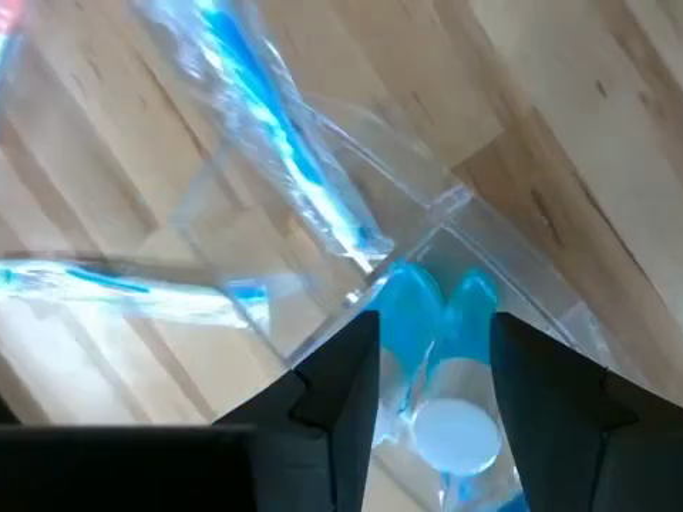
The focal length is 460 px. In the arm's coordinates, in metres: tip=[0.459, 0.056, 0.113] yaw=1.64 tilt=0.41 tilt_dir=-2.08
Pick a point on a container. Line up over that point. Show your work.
Container: pixel (409, 270)
Spot straight below the gripper: (493, 282)
Offset right in the image ≈ -0.035 m
Offset up in the image ≈ 0.003 m
Image right, in the arm's axes = (cos(yaw), sin(yaw)) = (cos(1.64), sin(1.64)) = (-0.069, 0.998)
Image up, in the arm's axes = (-sin(yaw), cos(yaw)) = (-0.998, -0.069)
Move = offset right × image right + offset up × image up = -0.035 × (-0.069, 0.998) + 0.003 × (-0.998, -0.069) = (-0.001, -0.035) m
Target = tip + move = (0.459, 0.056) + (-0.001, -0.035) = (0.458, 0.021) m
Distance to move = √((-0.001)² + (-0.035)²) = 0.035 m
Already lined up (within 0.02 m)? 0.035 ≥ 0.02, so no
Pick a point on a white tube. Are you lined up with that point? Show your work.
White tube: pixel (451, 427)
Spot straight below the gripper: (493, 282)
Offset right in the image ≈ 0.004 m
Offset up in the image ≈ -0.020 m
Image right, in the arm's axes = (cos(yaw), sin(yaw)) = (cos(1.64), sin(1.64)) = (-0.069, 0.998)
Image up, in the arm's axes = (-sin(yaw), cos(yaw)) = (-0.998, -0.069)
Move = offset right × image right + offset up × image up = 0.004 × (-0.069, 0.998) + (-0.020) × (-0.998, -0.069) = (0.020, 0.005) m
Target = tip + move = (0.459, 0.056) + (0.020, 0.005) = (0.479, 0.061) m
Distance to move = √(0.020² + 0.005²) = 0.021 m
Lined up (within 0.02 m)? 0.021 ≥ 0.02, so no
